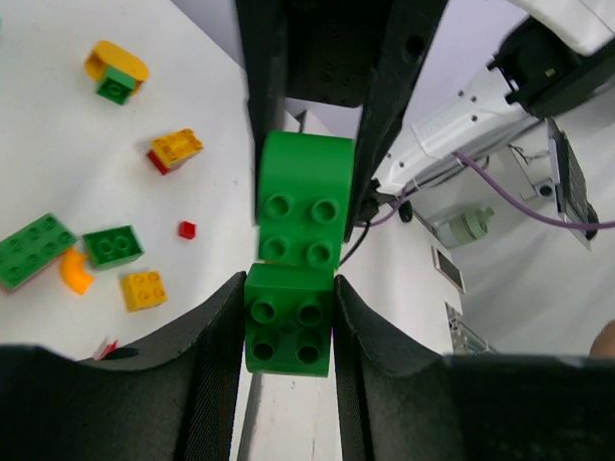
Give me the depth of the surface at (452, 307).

The camera is 952 millimeters from the surface at (452, 307).

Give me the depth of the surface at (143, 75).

The camera is 466 millimeters from the surface at (143, 75).

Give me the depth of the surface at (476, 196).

The camera is 1058 millimeters from the surface at (476, 196).

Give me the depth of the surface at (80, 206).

The camera is 367 millimeters from the surface at (80, 206).

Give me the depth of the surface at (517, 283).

The camera is 1345 millimeters from the surface at (517, 283).

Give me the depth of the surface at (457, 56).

The camera is 713 millimeters from the surface at (457, 56).

